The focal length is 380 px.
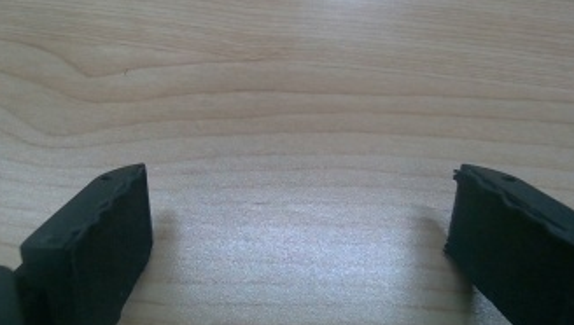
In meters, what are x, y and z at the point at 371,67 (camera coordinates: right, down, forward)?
(0.030, -0.034, 0.136)

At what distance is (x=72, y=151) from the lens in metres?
0.114

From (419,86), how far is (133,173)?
99mm

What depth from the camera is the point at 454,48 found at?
0.143 meters

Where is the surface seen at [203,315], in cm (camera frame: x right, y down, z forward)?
(-2.1, 3.8, 9.4)

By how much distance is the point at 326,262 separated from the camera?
0.335 feet

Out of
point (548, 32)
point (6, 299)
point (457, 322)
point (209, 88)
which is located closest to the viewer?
point (6, 299)

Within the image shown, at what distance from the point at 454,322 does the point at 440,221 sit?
0.027m

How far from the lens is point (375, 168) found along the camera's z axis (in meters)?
0.117

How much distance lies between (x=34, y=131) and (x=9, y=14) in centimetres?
6.1

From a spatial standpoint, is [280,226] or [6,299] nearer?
[6,299]

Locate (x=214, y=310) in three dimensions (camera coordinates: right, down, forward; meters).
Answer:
(-0.018, 0.037, 0.095)

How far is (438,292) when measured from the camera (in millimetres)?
100

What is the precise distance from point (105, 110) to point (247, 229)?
0.063 m

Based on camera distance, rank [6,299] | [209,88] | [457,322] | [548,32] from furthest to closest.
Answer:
[548,32] > [209,88] > [457,322] > [6,299]

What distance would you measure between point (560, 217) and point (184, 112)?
101 mm

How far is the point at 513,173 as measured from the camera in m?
0.119

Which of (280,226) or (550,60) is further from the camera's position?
(550,60)

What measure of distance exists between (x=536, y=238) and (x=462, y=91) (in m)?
0.078

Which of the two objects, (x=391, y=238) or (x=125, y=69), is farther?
(x=125, y=69)

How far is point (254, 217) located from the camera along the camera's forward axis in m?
0.107

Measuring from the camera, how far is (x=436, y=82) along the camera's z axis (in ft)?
0.440

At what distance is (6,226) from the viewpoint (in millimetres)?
102
